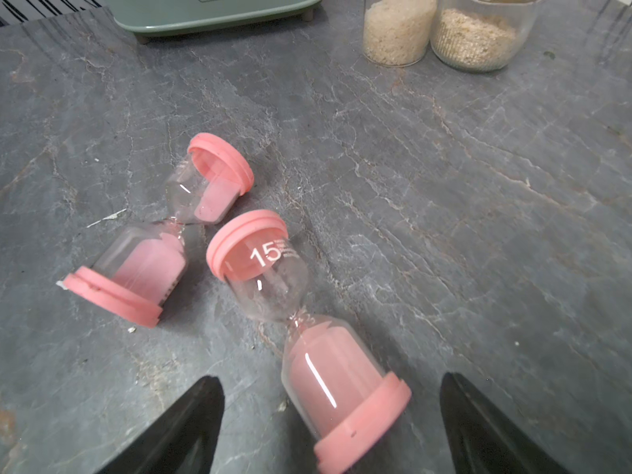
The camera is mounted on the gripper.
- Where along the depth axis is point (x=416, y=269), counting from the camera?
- Around 15.5 centimeters.
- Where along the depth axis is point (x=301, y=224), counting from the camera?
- Around 17.6 centimeters.
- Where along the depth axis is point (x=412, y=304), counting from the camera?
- Around 14.5 centimeters.
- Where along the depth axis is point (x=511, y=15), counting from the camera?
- Around 19.5 centimeters.
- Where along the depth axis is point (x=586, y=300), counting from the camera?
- Around 13.8 centimeters.
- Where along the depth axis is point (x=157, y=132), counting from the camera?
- Around 23.0 centimeters.
